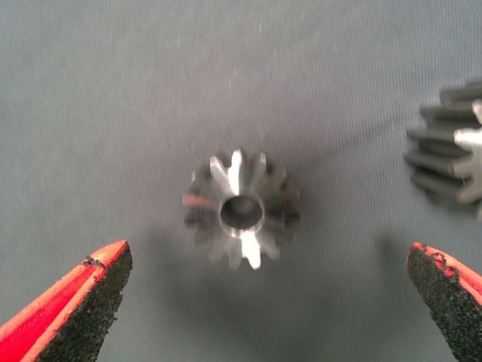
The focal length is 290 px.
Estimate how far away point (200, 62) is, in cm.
11.4
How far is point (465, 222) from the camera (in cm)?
12.6
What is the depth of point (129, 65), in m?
0.11
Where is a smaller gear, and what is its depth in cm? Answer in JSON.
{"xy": [243, 213], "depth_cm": 11.2}
